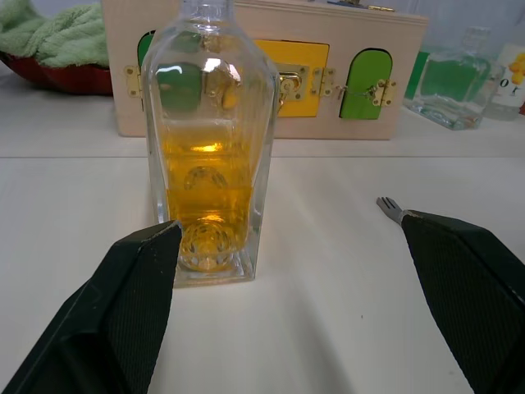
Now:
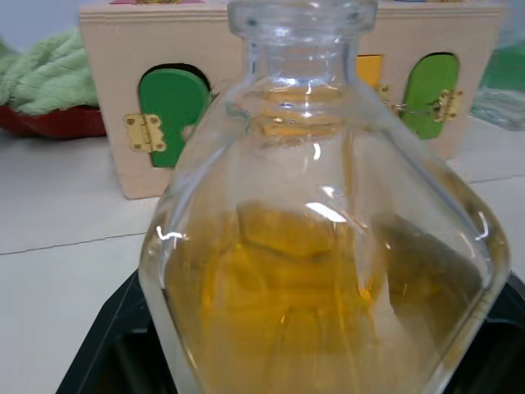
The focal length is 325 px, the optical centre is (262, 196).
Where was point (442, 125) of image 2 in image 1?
[380, 109]
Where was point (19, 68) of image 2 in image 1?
[46, 29]
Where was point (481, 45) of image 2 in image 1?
[410, 47]
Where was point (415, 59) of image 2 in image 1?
[356, 51]
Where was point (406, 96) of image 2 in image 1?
[348, 80]
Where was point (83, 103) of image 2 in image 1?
[94, 62]
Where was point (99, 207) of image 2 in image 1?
[98, 138]
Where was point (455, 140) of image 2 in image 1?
[392, 124]
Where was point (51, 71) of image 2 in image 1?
[71, 34]
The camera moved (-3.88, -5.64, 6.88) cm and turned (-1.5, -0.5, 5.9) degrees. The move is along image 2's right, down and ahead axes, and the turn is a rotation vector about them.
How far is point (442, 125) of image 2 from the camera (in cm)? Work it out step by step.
Match in image 1: (380, 109)
Lens distortion: small
Corrected for the turn = (380, 109) rotated by (1.5, 0.5, -5.9) degrees = (374, 88)
Parallax in x = 374 − 442 = -68 px
Pixels from centre = 374 − 262 = 112 px
Depth = (focal length × move right − pixels from centre × move ahead) ÷ parallax = (325 × (-3.88) − 112 × 6.88) ÷ (-68) = (-1261 − 770.56) ÷ (-68) = -2031.56 ÷ (-68) = 29.9 cm
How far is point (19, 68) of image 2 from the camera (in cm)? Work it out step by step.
Match in image 1: (46, 29)
Lens distortion: small
Corrected for the turn = (46, 29) rotated by (1.5, 0.5, -5.9) degrees = (31, 42)
Parallax in y = 42 − 68 = -26 px
Pixels from centre = 42 − 196 = -154 px
Depth = (focal length × move down − pixels from centre × move ahead) ÷ parallax = (325 × (-5.64) − (-154) × 6.88) ÷ (-26) = (-1833 − (-1059.52)) ÷ (-26) = -773.48 ÷ (-26) = 29.7 cm
